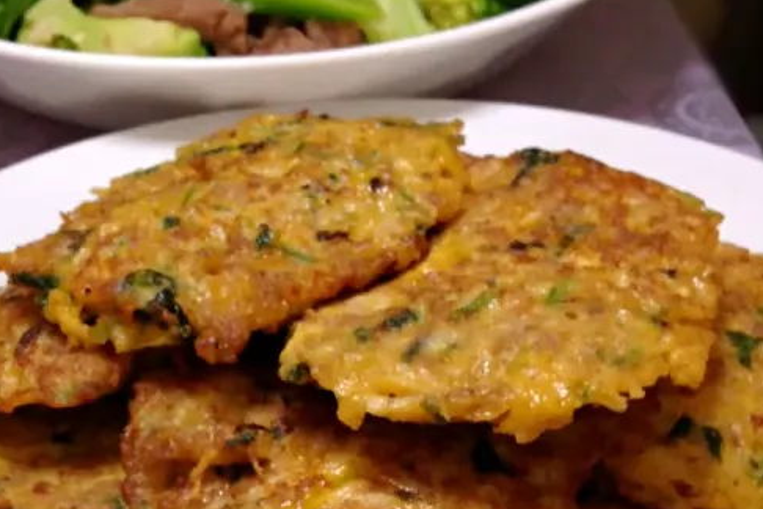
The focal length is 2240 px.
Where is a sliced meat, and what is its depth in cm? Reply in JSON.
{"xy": [190, 16], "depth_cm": 57.1}
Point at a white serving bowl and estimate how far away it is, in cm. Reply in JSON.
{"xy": [289, 79], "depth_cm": 53.7}
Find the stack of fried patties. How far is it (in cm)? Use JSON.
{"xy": [382, 406], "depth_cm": 42.5}
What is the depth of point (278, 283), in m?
0.450
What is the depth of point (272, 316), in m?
0.447
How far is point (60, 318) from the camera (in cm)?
46.0
